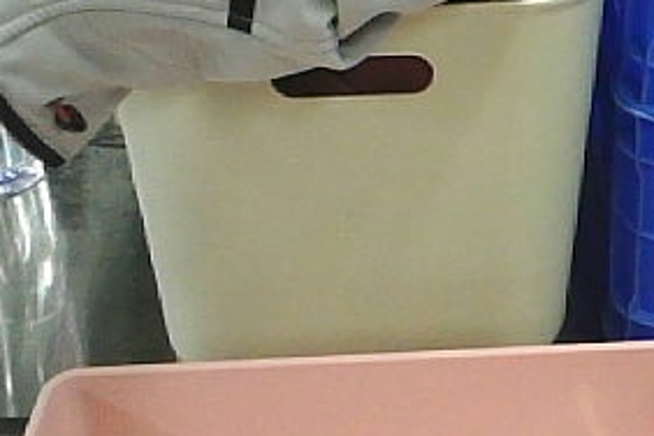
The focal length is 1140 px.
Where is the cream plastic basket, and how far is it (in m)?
(453, 212), 0.586 m
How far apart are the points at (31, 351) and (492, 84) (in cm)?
33.7
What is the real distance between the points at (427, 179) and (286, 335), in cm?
12.1
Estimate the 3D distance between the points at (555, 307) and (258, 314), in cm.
16.2
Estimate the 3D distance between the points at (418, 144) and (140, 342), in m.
0.240
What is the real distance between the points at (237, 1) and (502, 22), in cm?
14.9
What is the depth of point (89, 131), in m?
0.484
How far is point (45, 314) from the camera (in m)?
0.709
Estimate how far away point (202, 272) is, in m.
0.594
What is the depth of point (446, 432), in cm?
52.4
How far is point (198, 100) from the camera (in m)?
0.543
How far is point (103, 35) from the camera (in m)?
0.445
